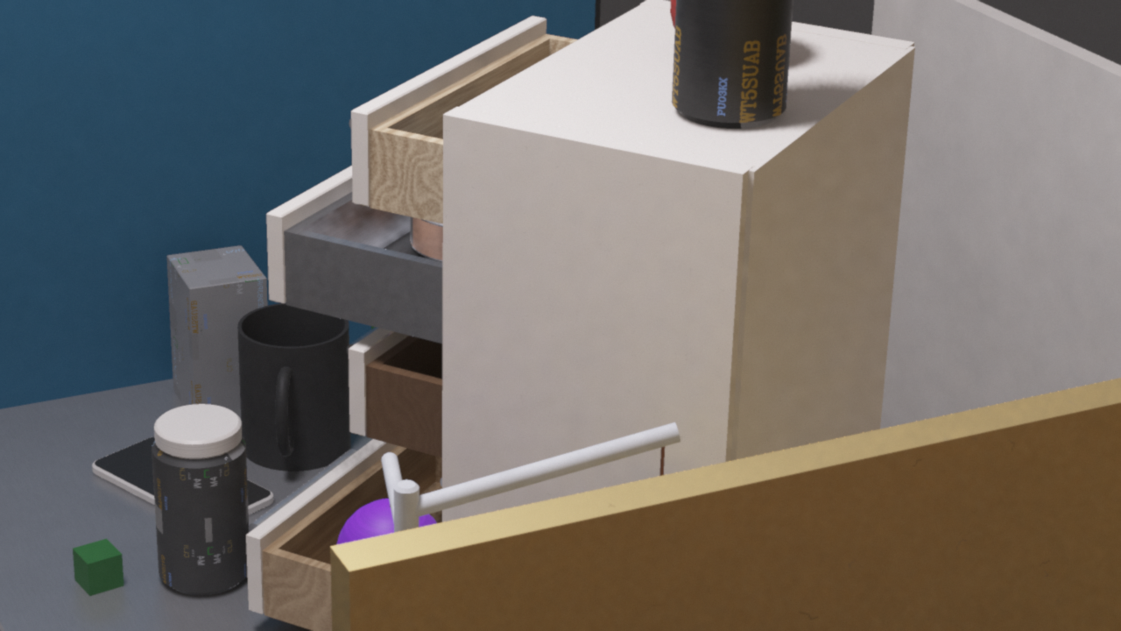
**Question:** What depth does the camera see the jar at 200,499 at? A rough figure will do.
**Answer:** ~5 feet.

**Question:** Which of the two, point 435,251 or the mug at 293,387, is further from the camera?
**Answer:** The mug at 293,387.

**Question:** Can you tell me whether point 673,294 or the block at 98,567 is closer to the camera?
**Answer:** Point 673,294.

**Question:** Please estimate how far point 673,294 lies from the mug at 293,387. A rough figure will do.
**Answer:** ~2 feet.

